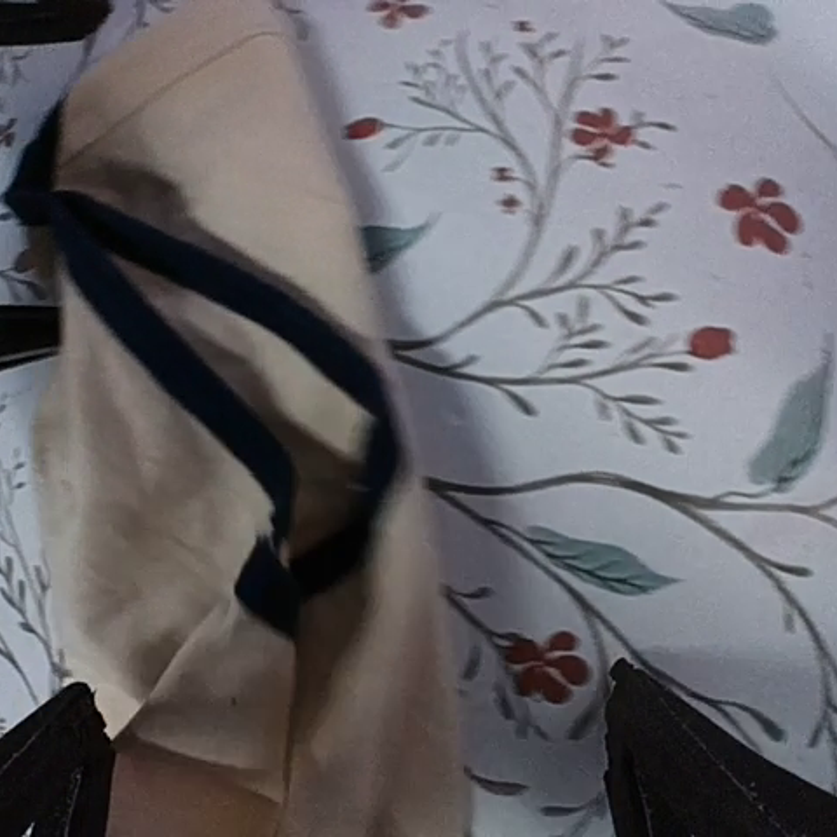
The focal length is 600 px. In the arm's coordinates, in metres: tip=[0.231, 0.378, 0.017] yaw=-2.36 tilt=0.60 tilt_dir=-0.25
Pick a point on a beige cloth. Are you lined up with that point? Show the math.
Beige cloth: at (258, 733)
Going straight down, the gripper lands at: (361, 712)
Offset right in the image ≈ -0.016 m
Offset up in the image ≈ -0.003 m
Image right, in the arm's axes = (cos(yaw), sin(yaw)) = (cos(-2.36), sin(-2.36)) = (-0.710, -0.704)
Image up, in the arm's axes = (-sin(yaw), cos(yaw)) = (0.704, -0.710)
Move = offset right × image right + offset up × image up = -0.016 × (-0.710, -0.704) + (-0.003) × (0.704, -0.710) = (0.009, 0.013) m
New position = tip + move = (0.231, 0.378) + (0.009, 0.013) = (0.240, 0.391) m
Distance to move = √(0.009² + 0.013²) = 0.016 m
Lined up (within 0.02 m)? 0.016 < 0.02, so yes
